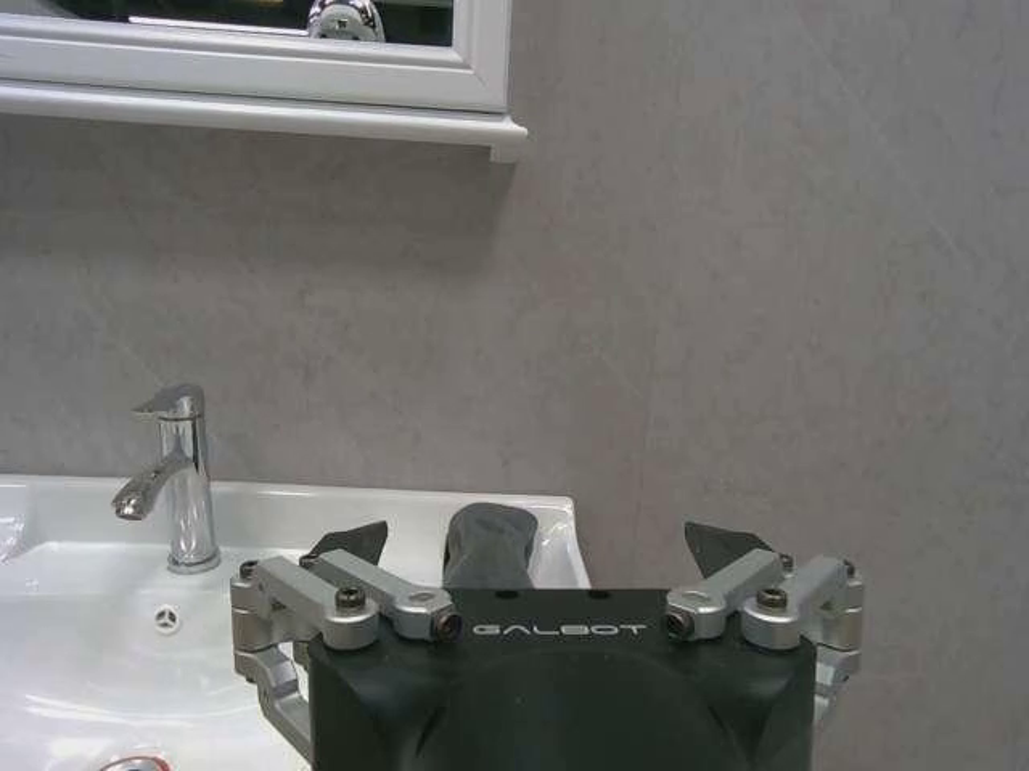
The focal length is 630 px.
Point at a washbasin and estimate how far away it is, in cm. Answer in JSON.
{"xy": [116, 643], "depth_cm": 59.3}
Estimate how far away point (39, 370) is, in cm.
67.2
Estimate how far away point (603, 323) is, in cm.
68.9
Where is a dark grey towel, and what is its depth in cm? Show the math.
Location: (491, 537)
Edges: (447, 544), (532, 547)
Size in pixels = sqrt((532 - 447)^2 + (547 - 544)^2) = 85 px
Actual size: about 8.6 cm
Depth = focal length * actual size / size in pixels = 630 * 8.6 / 85 = 63.7 cm
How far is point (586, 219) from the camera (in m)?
0.667
